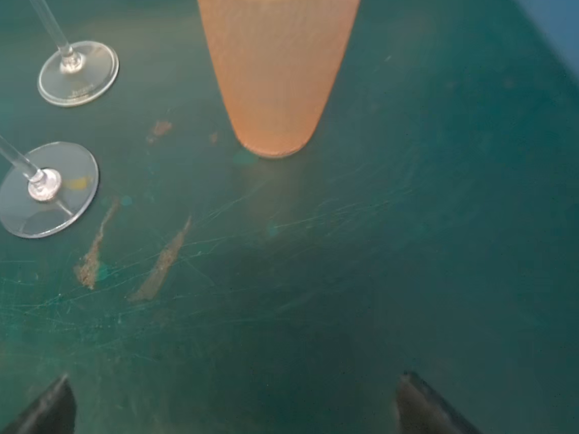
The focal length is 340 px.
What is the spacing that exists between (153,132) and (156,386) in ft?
0.52

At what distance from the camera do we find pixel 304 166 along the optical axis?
23.0 cm

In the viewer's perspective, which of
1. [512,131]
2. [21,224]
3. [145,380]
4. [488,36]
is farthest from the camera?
[488,36]

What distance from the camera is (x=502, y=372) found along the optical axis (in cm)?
18.9

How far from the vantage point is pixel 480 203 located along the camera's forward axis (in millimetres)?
227

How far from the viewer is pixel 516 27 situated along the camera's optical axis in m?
0.29

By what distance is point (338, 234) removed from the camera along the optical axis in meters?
0.21

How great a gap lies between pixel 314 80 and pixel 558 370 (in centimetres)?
17.4

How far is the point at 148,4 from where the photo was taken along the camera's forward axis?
298 mm

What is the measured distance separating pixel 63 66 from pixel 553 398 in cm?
37.4

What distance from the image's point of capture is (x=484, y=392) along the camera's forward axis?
0.606 feet

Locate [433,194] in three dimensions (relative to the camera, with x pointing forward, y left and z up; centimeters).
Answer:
(22.8, -8.5, 1.4)

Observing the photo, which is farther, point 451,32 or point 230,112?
point 451,32

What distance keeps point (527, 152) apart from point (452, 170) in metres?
0.05

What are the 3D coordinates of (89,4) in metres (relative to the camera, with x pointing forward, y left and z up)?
(0.295, 0.197, 0.196)

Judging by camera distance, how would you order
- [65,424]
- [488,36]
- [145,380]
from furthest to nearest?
[488,36] > [145,380] > [65,424]

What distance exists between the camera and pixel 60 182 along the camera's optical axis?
0.21 m

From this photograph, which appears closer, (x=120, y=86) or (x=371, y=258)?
(x=371, y=258)

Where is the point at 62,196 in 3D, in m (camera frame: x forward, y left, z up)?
(0.207, 0.154, 0.013)

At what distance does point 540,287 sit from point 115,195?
0.25 meters

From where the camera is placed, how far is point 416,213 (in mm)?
222

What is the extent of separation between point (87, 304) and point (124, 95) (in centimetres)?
15.4

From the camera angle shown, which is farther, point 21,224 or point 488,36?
point 488,36
